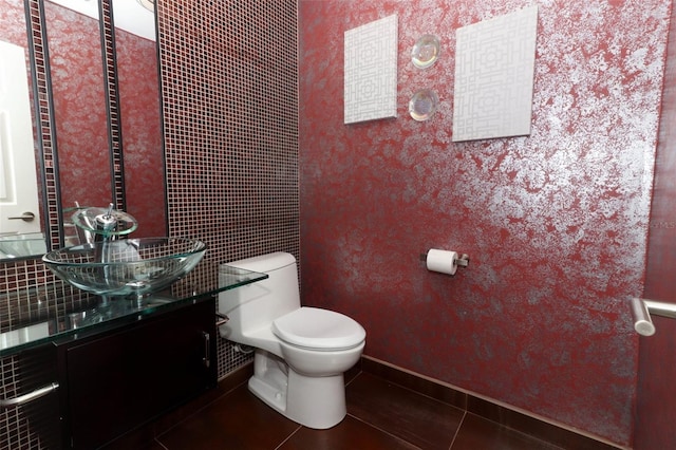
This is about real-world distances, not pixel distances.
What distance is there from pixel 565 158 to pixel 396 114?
817 mm

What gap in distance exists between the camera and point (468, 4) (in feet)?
4.86

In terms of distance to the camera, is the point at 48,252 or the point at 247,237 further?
the point at 247,237

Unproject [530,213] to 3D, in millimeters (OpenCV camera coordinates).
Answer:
(872, -50, 1417)

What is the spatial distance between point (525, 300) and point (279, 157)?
1.59 meters

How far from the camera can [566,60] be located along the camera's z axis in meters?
1.30

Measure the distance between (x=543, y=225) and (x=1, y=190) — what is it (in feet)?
6.84

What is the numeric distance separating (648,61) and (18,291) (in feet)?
7.99

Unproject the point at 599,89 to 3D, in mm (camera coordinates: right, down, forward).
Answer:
(1048, -544, 1256)

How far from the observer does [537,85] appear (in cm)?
137

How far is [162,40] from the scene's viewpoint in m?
1.42

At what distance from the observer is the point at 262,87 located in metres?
1.89

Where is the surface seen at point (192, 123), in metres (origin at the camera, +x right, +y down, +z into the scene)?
(-0.72, -0.51, 1.56)

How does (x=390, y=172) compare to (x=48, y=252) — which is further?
(x=390, y=172)

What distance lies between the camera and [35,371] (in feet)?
3.30

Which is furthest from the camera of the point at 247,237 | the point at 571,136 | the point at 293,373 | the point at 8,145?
the point at 247,237

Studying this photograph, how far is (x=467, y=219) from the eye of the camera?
1.56 m

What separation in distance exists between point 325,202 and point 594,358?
1.55 m

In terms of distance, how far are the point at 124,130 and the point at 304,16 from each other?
139 cm

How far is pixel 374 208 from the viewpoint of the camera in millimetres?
1843

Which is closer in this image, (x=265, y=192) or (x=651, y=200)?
(x=651, y=200)

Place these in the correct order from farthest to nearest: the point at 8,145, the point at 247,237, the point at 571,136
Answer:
the point at 247,237 → the point at 571,136 → the point at 8,145

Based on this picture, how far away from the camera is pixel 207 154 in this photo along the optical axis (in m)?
1.63
